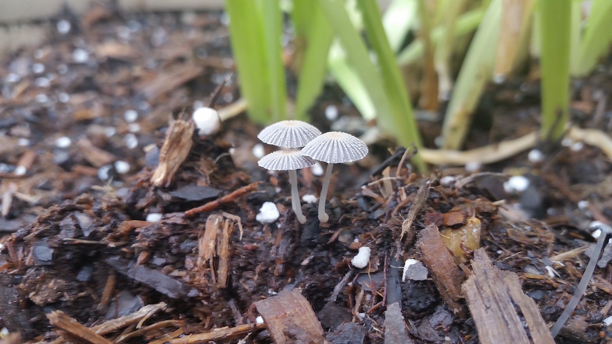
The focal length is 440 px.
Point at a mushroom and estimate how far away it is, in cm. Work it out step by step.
Pixel: (333, 155)
Endpoints: (319, 219), (342, 132)
Span in pixels = sqrt((342 - 319)^2 + (219 - 132)^2) = 90 px
Physical span ≈ 2.2 cm
Depth = focal length * physical span / span in pixels = 440 * 2.2 / 90 = 10.8 cm
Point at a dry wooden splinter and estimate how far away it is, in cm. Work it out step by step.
Pixel: (174, 150)
Endpoints: (159, 186), (186, 115)
Span in pixels = sqrt((186 - 159)^2 + (186 - 115)^2) = 76 px
Physical span ≈ 2.3 cm
Depth = focal length * physical span / span in pixels = 440 * 2.3 / 76 = 13.3 cm
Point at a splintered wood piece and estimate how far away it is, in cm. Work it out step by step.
Pixel: (442, 267)
Endpoints: (425, 227), (461, 314)
Span in pixels = sqrt((461 - 425)^2 + (314 - 227)^2) = 94 px
Physical span ≈ 2.3 cm
Depth = focal length * physical span / span in pixels = 440 * 2.3 / 94 = 10.8 cm
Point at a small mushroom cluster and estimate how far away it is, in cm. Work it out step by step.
Pixel: (308, 155)
Endpoints: (257, 136), (362, 157)
Span in pixels = sqrt((362 - 257)^2 + (157 - 136)^2) = 107 px
Physical span ≈ 2.6 cm
Depth = focal length * physical span / span in pixels = 440 * 2.6 / 107 = 10.7 cm
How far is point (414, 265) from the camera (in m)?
0.109
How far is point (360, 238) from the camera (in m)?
0.120
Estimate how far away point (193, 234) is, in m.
0.124
